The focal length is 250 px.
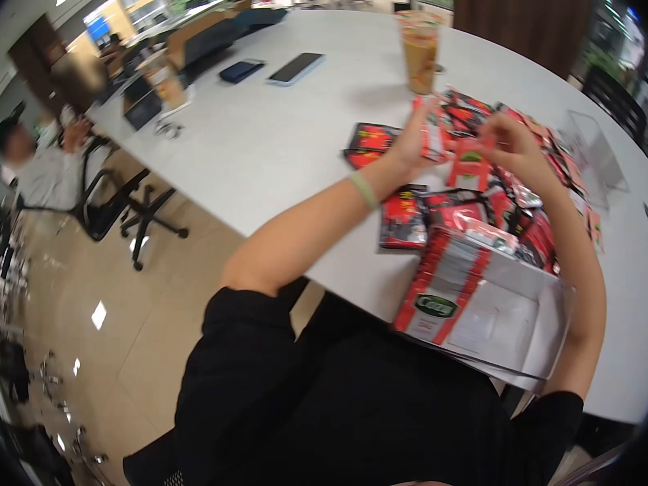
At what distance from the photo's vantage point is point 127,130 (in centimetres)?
49.3

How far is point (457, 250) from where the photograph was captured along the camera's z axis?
0.711ft

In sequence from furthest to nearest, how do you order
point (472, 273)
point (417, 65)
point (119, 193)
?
point (119, 193) > point (417, 65) > point (472, 273)

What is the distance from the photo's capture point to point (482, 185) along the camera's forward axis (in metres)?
0.262

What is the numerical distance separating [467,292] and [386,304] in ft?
0.318

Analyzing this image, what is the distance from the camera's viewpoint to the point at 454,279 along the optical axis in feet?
0.718

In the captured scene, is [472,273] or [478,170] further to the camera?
[478,170]

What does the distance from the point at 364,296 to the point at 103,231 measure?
117.8cm

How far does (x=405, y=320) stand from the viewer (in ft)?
0.812

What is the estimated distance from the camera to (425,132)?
10.96 inches

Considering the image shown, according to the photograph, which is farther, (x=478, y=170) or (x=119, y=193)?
(x=119, y=193)

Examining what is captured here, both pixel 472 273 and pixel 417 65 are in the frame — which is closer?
pixel 472 273

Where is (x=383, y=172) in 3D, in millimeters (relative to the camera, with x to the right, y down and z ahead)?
(72, -84, 284)

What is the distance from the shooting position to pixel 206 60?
0.646 m

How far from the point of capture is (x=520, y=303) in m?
0.246

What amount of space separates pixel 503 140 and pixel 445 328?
0.241m

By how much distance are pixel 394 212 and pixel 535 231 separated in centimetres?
21.3

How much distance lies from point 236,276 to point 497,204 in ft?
1.165

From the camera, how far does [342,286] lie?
11.51 inches

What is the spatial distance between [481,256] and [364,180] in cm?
15.8

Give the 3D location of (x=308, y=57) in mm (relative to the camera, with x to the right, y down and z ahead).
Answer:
(-35, -459, 494)

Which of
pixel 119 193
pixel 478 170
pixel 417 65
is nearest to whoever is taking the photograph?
pixel 478 170

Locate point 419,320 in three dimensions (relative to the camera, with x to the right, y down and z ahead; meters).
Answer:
(0.102, 0.084, 0.243)
